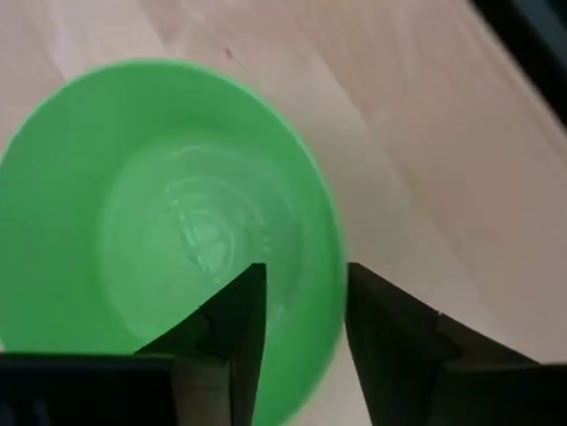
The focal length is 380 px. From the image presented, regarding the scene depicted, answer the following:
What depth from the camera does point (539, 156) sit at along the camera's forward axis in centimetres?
11.6

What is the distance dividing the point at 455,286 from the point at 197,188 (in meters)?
0.091

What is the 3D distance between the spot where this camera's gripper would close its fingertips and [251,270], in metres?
0.016

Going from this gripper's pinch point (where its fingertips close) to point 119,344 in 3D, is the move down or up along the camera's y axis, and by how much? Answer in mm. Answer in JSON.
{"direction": "down", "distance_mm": 27}

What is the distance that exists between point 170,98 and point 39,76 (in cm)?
7.9

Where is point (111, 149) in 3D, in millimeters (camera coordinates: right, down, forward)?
(-57, -21, 122)

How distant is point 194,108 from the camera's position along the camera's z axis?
0.387ft

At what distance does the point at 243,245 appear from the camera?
0.443ft

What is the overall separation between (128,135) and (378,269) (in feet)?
0.303

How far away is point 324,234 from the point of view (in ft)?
0.423

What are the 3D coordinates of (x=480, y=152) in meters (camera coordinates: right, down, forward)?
(0.059, -0.018, 0.119)

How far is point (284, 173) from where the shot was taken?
12.9 centimetres

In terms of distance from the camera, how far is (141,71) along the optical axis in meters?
0.105

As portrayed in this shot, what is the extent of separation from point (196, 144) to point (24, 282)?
0.069 m

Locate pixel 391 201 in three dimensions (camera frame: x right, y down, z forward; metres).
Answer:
(0.034, -0.004, 0.124)

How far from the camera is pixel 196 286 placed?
0.451 feet

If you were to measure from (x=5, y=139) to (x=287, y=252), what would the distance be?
13.2cm

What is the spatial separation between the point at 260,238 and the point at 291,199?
0.018 meters

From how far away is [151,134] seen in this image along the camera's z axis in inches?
4.92

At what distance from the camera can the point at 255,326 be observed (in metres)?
0.090

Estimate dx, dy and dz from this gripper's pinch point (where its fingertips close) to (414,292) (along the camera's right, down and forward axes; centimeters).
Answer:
(3.8, 0.5, 1.5)

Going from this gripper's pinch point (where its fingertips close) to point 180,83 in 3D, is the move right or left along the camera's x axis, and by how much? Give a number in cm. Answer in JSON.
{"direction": "left", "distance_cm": 3.4}
